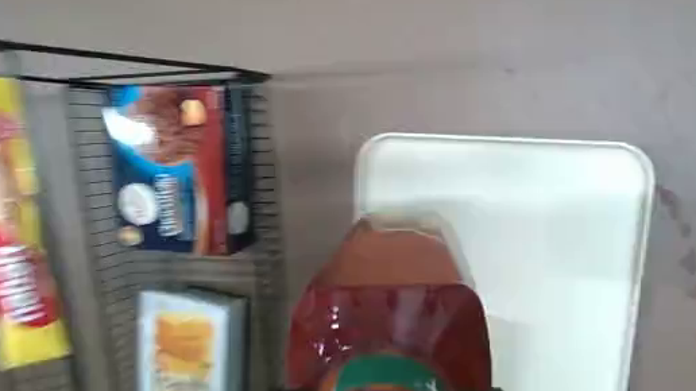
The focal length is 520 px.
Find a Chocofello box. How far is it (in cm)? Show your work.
Location: (166, 136)
Opposite edges: (163, 87), (167, 250)
Size in pixels = √((167 − 163)² + (250 − 87)²) = 163 px
True size ≈ 15.1 cm
Distance = focal length × true size ÷ size in pixels = 520 × 15.1 ÷ 163 = 48.2 cm
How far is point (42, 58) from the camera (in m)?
0.553
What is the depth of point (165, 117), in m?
0.468
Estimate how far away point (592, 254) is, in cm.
47.3
